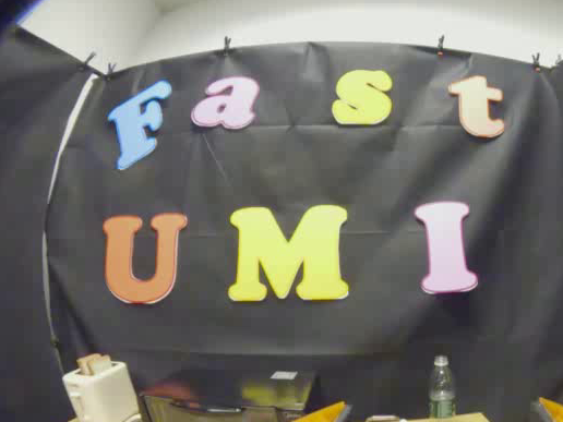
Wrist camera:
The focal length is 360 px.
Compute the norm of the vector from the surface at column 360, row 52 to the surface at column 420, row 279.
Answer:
I get 0.958 meters.
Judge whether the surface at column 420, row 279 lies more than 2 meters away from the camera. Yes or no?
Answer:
No
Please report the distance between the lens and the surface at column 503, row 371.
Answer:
Roughly 0.803 meters.
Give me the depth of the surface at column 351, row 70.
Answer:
I'd say 1.179 meters.
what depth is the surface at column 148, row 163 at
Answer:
It's roughly 1.190 meters from the lens.
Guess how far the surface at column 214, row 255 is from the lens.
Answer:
The camera is 1.076 meters from the surface at column 214, row 255.
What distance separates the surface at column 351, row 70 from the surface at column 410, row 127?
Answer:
About 0.335 meters apart.
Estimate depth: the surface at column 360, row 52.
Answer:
Close to 1.193 meters.
